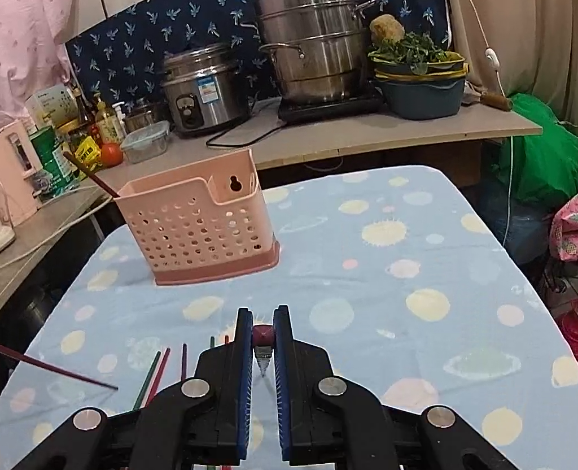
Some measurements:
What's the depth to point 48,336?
419 mm

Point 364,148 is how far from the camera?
690 mm

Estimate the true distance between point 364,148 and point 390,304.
420 mm

